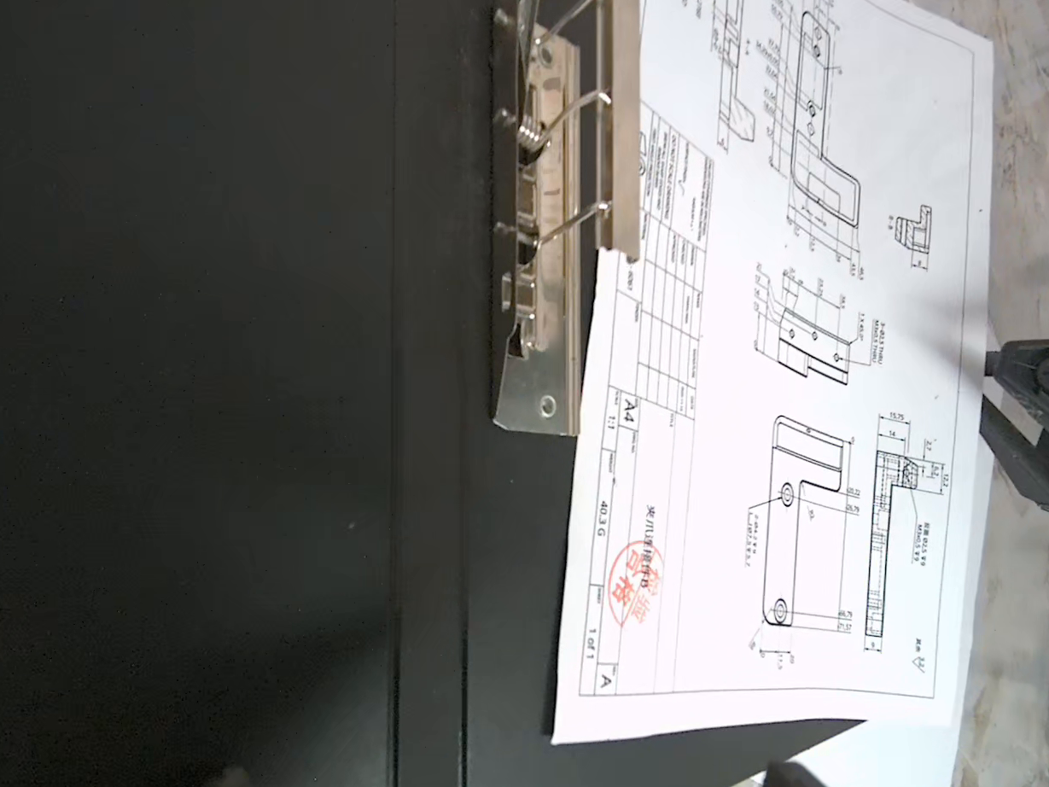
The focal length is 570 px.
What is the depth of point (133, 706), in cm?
8.9
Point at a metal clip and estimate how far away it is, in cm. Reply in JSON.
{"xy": [542, 213], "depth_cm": 14.2}
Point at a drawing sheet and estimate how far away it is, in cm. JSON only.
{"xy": [781, 484], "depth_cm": 20.9}
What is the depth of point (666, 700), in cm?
16.9
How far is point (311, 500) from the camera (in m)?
0.106
